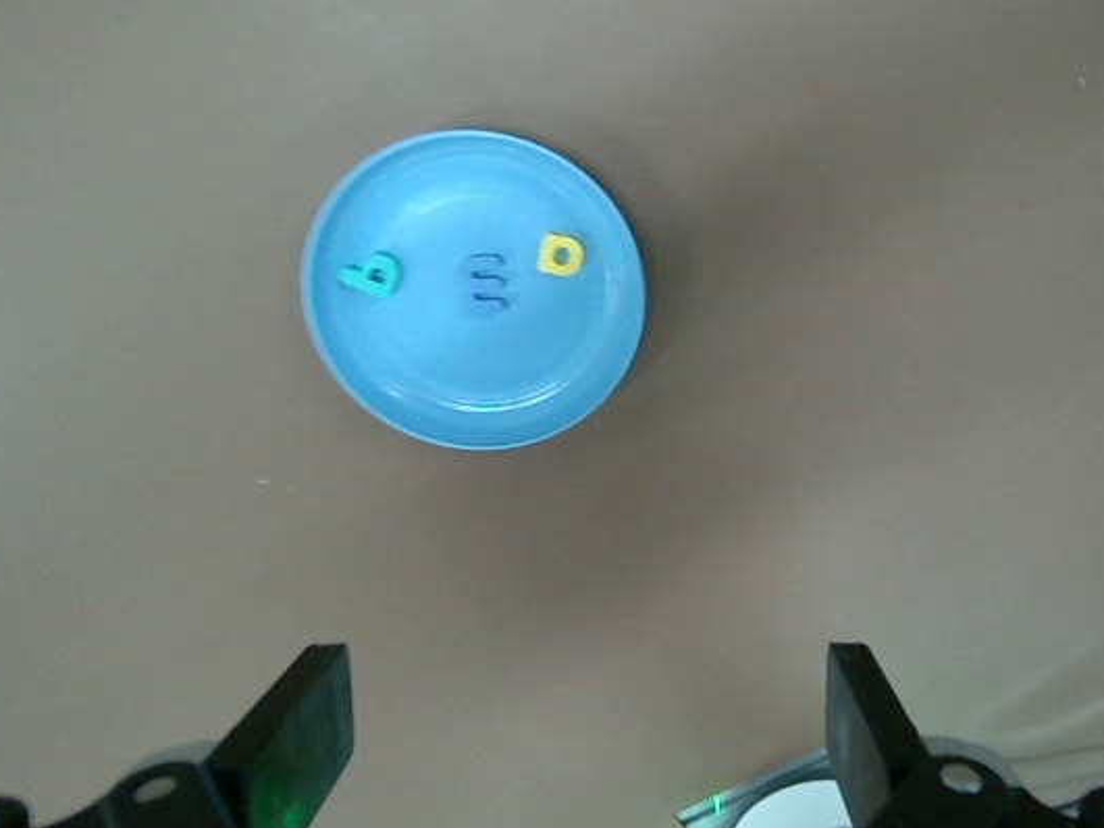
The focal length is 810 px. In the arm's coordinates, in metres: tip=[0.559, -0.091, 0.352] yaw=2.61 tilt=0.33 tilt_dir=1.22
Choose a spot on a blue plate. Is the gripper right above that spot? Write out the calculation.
Blue plate: at (477, 283)
Going straight down, the gripper lands at: (587, 230)
Error right in the image ≈ -0.068 m
Error up in the image ≈ -0.031 m
Image right, in the arm's axes = (cos(yaw), sin(yaw)) = (cos(2.61), sin(2.61)) = (-0.862, 0.507)
Image up, in the arm's axes = (-sin(yaw), cos(yaw)) = (-0.507, -0.862)
Move = error right · image right + error up · image up = -0.068 · (-0.862, 0.507) + (-0.031) · (-0.507, -0.862) = (0.074, -0.008) m
Goal = tip + move = (0.559, -0.091) + (0.074, -0.008) = (0.633, -0.099) m
Distance to move = √(0.074² + (-0.008)²) = 0.074 m
Lined up (within 0.02 m)? 0.074 ≥ 0.02, so no
